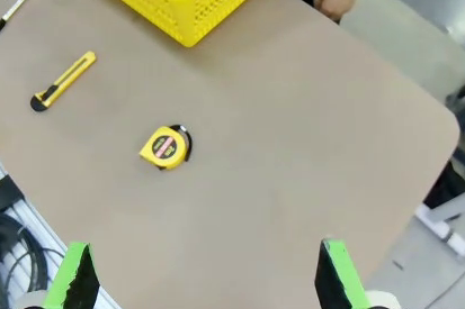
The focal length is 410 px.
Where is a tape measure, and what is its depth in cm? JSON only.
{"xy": [169, 147], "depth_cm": 61.1}
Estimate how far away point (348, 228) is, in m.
0.565
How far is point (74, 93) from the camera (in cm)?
68.3
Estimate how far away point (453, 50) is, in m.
1.749
